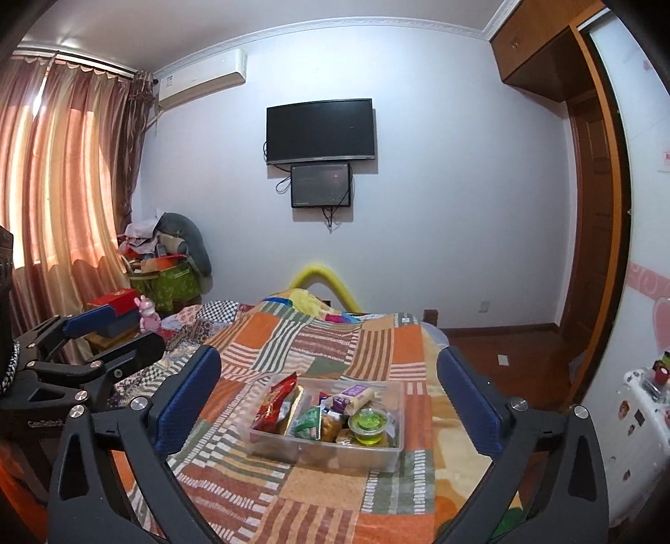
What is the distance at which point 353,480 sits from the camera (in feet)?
0.973

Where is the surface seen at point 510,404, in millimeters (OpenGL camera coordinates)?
(61, -42, -63)

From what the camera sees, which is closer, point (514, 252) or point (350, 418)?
point (350, 418)

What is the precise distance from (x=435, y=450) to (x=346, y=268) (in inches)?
59.28

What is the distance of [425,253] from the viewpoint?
167.3 cm

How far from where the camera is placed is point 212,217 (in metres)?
1.820

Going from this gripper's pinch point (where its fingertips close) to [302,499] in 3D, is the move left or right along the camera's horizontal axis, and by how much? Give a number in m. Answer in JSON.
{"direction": "left", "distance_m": 0.036}

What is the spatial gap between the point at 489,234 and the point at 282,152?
1.539m

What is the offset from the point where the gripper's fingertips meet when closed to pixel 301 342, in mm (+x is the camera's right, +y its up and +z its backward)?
(-84, -169, -687)

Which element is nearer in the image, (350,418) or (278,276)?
(350,418)

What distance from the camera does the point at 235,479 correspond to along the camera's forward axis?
295mm

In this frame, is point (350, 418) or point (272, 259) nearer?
point (350, 418)

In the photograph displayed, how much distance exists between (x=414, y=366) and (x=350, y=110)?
60.11 inches

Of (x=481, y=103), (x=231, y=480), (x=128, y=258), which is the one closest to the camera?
(x=231, y=480)

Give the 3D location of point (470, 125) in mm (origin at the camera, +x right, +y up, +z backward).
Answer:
(995, 1064, -1369)

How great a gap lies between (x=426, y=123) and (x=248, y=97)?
1306 mm

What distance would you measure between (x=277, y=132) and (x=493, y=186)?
153.3 cm

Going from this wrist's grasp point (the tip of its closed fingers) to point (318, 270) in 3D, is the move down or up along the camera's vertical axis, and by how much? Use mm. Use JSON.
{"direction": "up", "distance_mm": 93}

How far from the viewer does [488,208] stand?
151.3 cm

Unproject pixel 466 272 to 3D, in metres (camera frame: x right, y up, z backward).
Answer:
(0.992, 0.044, -1.659)

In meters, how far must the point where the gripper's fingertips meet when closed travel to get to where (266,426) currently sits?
0.290

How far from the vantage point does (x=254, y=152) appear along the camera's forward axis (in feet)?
5.409

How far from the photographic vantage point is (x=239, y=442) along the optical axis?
0.383 meters

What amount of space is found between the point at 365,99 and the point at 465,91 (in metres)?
0.767

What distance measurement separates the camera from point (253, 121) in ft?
5.190

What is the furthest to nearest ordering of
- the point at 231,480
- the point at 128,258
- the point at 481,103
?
the point at 128,258 > the point at 481,103 > the point at 231,480

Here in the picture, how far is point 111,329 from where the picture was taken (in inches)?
35.44
